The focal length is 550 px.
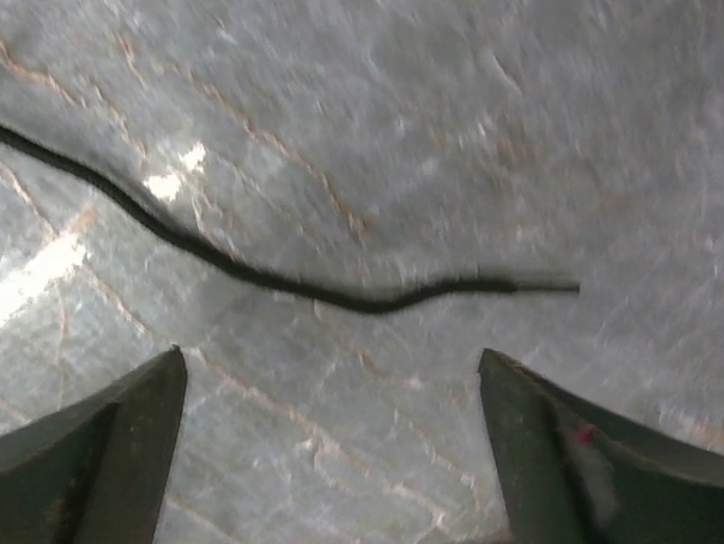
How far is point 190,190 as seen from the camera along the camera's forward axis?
0.14 m

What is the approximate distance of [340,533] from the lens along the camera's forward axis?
0.22 meters

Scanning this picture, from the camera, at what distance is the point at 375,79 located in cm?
12.5

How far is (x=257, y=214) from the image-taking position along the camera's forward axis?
143 millimetres

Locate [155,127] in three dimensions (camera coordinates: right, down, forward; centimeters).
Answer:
(-4.9, -3.5, 13.0)

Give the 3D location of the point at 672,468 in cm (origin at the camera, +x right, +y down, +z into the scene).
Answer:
(4.0, 2.6, 7.2)

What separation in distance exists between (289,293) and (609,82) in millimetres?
95

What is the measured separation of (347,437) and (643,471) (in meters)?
0.13

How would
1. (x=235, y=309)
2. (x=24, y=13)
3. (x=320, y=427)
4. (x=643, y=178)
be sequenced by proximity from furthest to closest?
(x=320, y=427) > (x=235, y=309) > (x=643, y=178) > (x=24, y=13)

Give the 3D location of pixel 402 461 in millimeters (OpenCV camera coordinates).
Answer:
(14, 68, 195)

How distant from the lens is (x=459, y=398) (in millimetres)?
178

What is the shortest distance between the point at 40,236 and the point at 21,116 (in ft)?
0.11

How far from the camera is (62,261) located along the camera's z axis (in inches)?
5.93

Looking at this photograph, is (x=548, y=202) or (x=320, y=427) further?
(x=320, y=427)

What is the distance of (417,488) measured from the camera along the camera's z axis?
0.20 metres

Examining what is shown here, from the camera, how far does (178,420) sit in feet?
0.46

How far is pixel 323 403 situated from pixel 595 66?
0.402ft

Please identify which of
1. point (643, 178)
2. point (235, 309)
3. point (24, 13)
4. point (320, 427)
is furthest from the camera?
point (320, 427)

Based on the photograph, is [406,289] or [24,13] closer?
[24,13]

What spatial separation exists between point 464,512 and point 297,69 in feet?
0.56

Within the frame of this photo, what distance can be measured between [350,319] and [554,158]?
0.07m

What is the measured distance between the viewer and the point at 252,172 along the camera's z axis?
0.448 feet
